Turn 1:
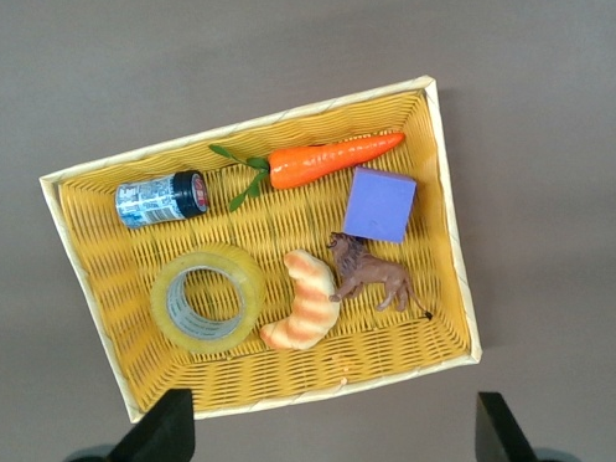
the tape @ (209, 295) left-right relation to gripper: Left
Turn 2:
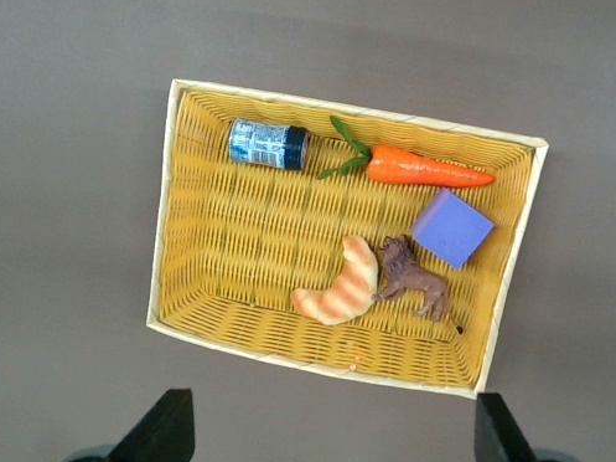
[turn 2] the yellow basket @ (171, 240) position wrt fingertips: 8.3 in to the left; 0.1 in up; 14.9 in forward
